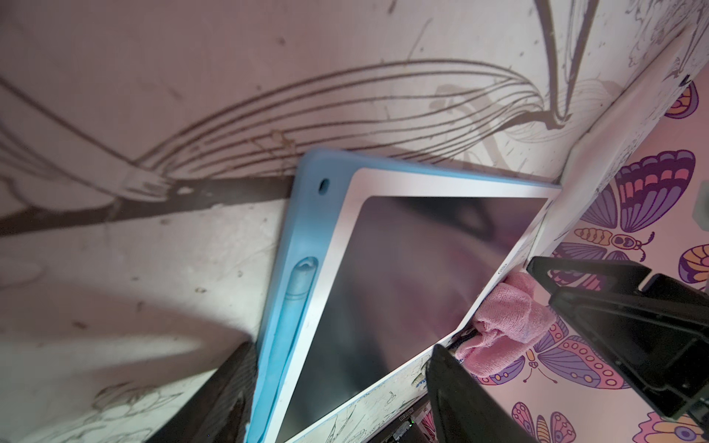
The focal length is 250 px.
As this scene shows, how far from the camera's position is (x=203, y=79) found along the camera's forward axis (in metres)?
0.044

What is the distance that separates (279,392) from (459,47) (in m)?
0.142

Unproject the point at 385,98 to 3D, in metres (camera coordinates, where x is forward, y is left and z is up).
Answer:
(0.068, -0.012, 0.030)

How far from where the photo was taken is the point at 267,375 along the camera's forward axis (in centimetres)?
10.0

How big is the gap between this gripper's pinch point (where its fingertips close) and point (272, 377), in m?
0.032

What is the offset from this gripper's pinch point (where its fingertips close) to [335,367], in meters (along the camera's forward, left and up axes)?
(0.042, 0.004, -0.028)

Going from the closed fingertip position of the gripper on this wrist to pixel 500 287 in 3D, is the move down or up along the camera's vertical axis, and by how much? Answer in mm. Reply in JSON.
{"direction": "down", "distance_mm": 35}

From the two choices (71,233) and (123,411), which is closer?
(71,233)

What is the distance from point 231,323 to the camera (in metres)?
0.080

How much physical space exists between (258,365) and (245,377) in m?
0.013

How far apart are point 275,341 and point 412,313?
105 millimetres

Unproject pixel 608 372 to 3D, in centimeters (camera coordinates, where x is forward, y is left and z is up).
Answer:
(46.1, -49.4, -27.1)

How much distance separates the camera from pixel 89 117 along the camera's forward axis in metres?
0.038

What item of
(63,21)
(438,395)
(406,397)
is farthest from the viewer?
(406,397)

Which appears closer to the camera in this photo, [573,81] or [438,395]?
[438,395]

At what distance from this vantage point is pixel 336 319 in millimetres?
108

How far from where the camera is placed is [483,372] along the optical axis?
327 millimetres

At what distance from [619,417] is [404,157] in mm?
703

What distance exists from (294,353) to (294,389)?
0.032 m

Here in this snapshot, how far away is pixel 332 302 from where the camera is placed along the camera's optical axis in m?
0.099

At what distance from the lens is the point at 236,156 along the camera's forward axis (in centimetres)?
5.4

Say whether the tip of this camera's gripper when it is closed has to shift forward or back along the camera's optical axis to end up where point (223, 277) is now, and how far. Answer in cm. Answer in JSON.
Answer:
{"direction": "back", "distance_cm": 2.7}

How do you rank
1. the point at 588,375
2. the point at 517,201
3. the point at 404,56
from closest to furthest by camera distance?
the point at 404,56
the point at 517,201
the point at 588,375

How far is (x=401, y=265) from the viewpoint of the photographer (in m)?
0.118

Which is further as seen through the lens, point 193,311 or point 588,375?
point 588,375

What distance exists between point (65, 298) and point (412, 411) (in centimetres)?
54.4

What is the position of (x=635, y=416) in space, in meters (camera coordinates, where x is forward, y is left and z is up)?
(0.437, -0.515, -0.330)
